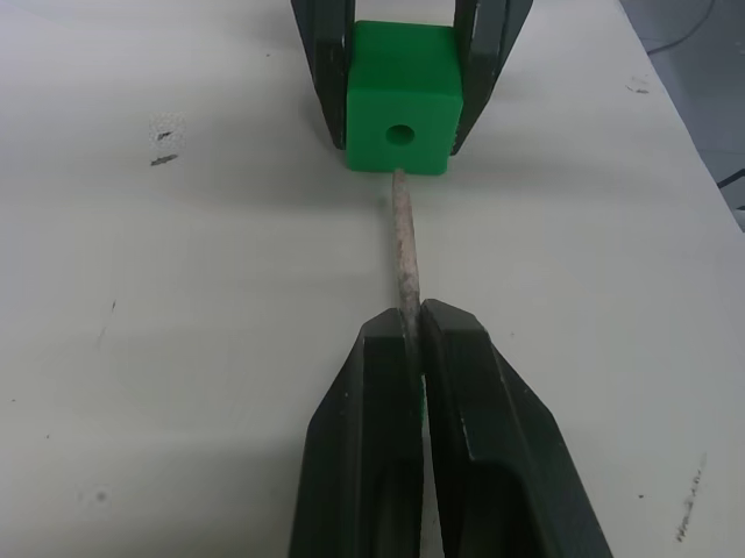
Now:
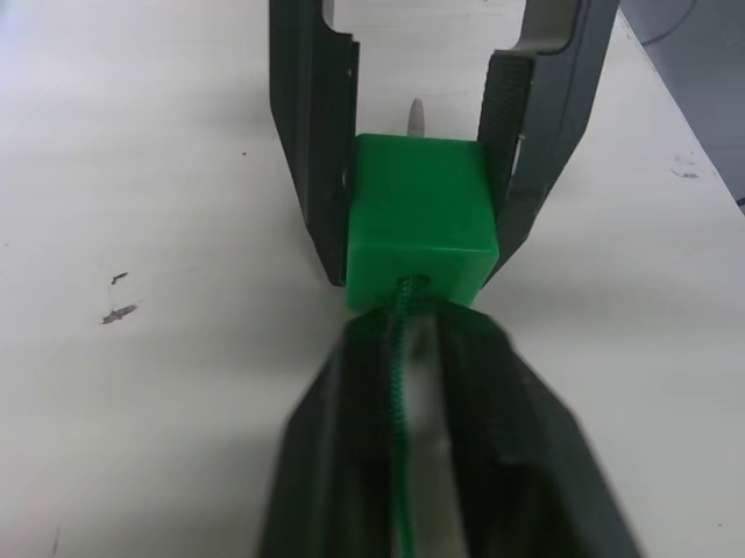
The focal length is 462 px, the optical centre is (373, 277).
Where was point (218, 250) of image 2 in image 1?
[244, 121]
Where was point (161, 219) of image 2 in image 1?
[199, 97]
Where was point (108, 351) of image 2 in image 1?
[155, 184]
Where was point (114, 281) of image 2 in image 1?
[160, 138]
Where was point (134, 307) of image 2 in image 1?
[176, 156]
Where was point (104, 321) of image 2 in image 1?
[152, 163]
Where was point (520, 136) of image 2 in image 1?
[477, 5]
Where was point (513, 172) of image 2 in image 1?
[473, 36]
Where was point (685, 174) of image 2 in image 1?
[637, 90]
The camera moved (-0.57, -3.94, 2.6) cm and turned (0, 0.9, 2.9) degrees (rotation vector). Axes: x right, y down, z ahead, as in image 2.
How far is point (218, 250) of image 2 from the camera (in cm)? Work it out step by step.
Match in image 1: (244, 121)
Lens distortion: small
With the camera's turn undone = (244, 121) rotated by (0, -0.9, -2.9) degrees = (228, 127)
Shift in y = 127 − 250 = -123 px
Pixels from centre = 127 − 277 = -150 px
Depth = (focal length × move down − pixels from centre × move ahead) ÷ shift = (462 × (-3.94) − (-150) × 2.6) ÷ (-123) = (-1820.28 − (-390)) ÷ (-123) = -1430.28 ÷ (-123) = 11.6 cm
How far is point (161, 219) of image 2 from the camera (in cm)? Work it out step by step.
Match in image 1: (199, 97)
Lens distortion: small
With the camera's turn undone = (199, 97) rotated by (0, -0.9, -2.9) degrees = (182, 105)
Shift in y = 105 − 219 = -114 px
Pixels from centre = 105 − 277 = -172 px
Depth = (focal length × move down − pixels from centre × move ahead) ÷ shift = (462 × (-3.94) − (-172) × 2.6) ÷ (-114) = (-1820.28 − (-447.2)) ÷ (-114) = -1373.08 ÷ (-114) = 12.0 cm
